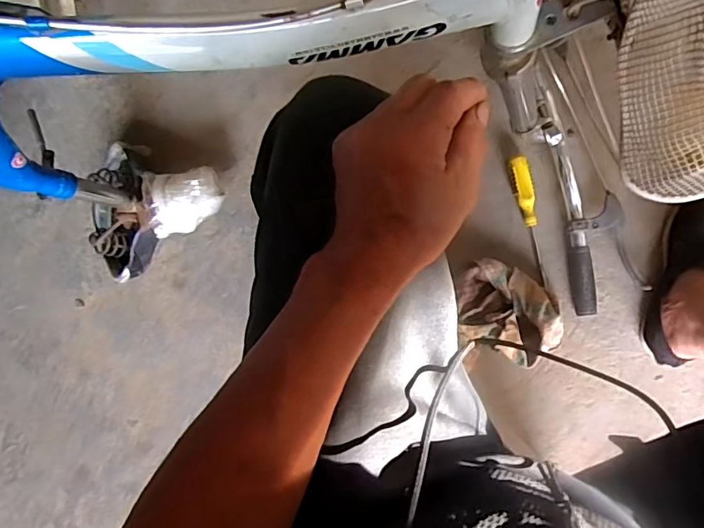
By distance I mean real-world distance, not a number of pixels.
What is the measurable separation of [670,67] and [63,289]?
888 mm

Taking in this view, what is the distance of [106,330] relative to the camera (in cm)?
84.5

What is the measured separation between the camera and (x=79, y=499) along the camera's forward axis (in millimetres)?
840

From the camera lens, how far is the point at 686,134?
0.351m

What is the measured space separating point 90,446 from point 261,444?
0.710 metres

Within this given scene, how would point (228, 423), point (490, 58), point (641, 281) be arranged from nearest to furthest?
point (228, 423) < point (490, 58) < point (641, 281)

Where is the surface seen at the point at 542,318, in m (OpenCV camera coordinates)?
(0.259, 0.074, 0.678)

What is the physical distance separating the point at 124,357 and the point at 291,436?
0.658 metres

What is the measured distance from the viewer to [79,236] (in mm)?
848

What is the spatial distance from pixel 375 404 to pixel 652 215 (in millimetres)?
615

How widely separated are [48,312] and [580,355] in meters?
0.857

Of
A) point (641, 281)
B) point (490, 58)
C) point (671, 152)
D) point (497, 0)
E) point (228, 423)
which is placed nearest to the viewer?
point (228, 423)

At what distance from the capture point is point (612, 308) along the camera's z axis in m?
0.734

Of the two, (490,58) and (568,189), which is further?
(568,189)

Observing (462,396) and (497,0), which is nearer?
(497,0)

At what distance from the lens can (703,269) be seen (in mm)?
642

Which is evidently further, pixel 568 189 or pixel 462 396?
pixel 568 189

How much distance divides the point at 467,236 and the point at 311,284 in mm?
510

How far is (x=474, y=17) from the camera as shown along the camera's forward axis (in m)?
0.346

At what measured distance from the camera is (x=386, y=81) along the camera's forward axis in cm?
82.0

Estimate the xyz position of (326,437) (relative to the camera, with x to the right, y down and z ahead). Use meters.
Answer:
(-0.015, 0.105, 0.307)

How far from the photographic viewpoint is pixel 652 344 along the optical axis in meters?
0.695

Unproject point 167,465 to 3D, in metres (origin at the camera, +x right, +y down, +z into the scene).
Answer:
(-0.100, 0.110, 0.276)
